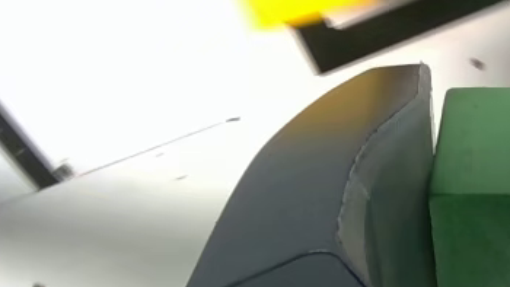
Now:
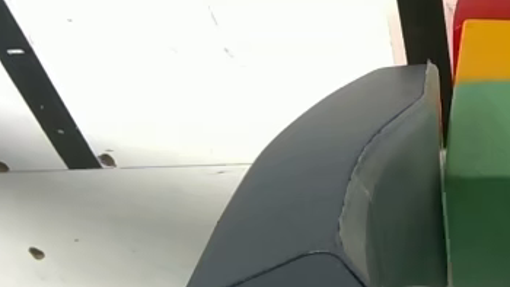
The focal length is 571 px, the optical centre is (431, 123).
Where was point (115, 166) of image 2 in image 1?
[74, 175]
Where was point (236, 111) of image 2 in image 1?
[150, 87]
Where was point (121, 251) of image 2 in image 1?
[106, 268]
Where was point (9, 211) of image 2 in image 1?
[4, 251]
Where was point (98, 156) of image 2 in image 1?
[57, 169]
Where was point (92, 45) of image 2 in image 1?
[18, 58]
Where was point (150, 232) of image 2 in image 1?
[122, 240]
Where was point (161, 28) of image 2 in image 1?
[64, 23]
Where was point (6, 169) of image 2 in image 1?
out of view
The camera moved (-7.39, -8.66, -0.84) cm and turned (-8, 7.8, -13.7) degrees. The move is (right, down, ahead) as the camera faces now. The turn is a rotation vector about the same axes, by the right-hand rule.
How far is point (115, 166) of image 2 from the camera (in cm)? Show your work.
Same point in image 1: (74, 175)
Lens distortion: small
With the camera's turn undone = (74, 175) rotated by (8, -7.8, 13.7) degrees = (-40, -9)
Parallax in y = -9 - 166 = -175 px
Pixels from centre = -9 - 123 = -132 px
Depth = (focal length * move down - pixels from centre * move ahead) / parallax = (571 * (-8.66) - (-132) * (-0.84)) / (-175) = (-4944.86 - 110.88) / (-175) = -5055.74 / (-175) = 28.9 cm
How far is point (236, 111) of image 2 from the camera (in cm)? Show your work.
Same point in image 1: (150, 87)
Lens distortion: small
With the camera's turn undone = (150, 87) rotated by (8, -7.8, 13.7) degrees = (66, -84)
Parallax in y = -84 - 111 = -195 px
Pixels from centre = -84 - 123 = -207 px
Depth = (focal length * move down - pixels from centre * move ahead) / parallax = (571 * (-8.66) - (-207) * (-0.84)) / (-195) = (-4944.86 - 173.88) / (-195) = -5118.74 / (-195) = 26.2 cm
